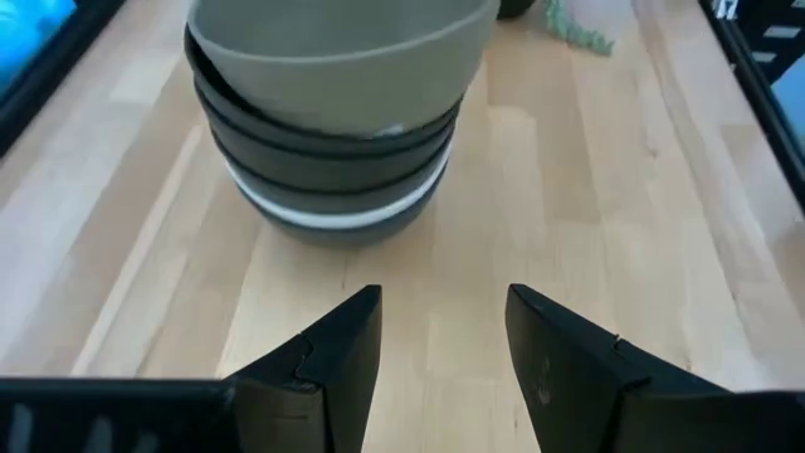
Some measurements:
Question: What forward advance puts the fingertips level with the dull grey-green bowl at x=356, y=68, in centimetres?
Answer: 8.1

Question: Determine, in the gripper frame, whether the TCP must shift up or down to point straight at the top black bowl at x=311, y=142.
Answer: up

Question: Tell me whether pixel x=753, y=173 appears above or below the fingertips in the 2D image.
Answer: Above

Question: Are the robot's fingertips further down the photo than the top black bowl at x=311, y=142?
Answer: Yes

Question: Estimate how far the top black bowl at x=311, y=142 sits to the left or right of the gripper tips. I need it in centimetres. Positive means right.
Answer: -5.5

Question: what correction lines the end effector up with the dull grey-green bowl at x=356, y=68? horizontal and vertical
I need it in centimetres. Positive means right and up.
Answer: [-3.1, +6.1]

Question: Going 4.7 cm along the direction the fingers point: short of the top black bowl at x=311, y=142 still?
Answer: Yes

